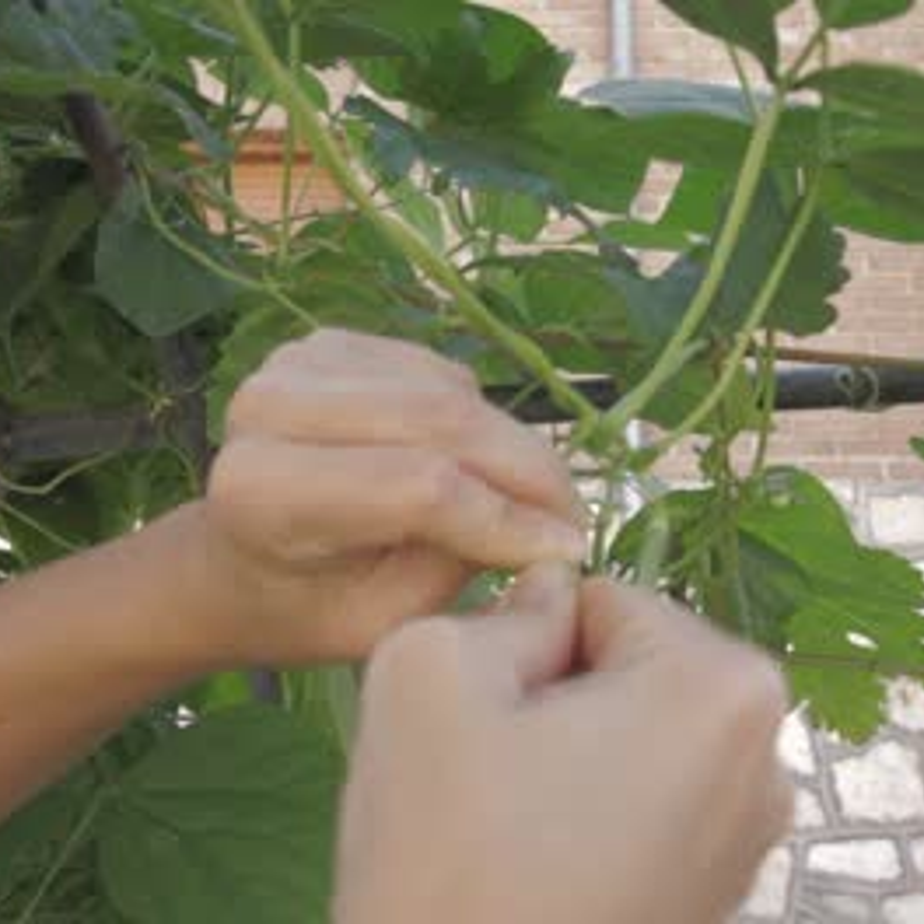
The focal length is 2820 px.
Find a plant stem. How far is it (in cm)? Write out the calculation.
Location: (708, 274)
Edges: (621, 428), (785, 103)
Size in the image = sqrt((785 - 621)^2 + (428 - 103)^2) = 364 px
Actual size: about 11.5 cm
Distance = focal length * actual size / size in the image = 2820 * 11.5 / 364 = 89.1 cm
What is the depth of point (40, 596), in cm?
101.6
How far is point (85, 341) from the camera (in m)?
1.32
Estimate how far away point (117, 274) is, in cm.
116.4
